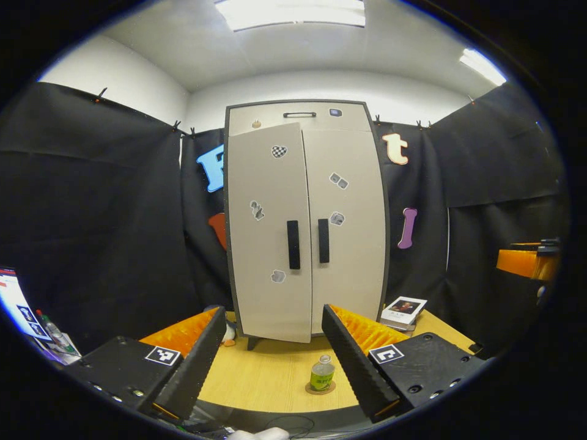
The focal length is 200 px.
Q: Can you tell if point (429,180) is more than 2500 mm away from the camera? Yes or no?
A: no
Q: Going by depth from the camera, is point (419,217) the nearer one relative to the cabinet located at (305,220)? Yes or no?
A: no
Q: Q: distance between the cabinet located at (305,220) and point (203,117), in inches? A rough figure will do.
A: 71 in
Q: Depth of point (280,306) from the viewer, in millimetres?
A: 580 mm
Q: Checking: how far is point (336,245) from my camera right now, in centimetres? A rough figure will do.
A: 61 cm
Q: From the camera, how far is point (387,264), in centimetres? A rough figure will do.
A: 62 cm
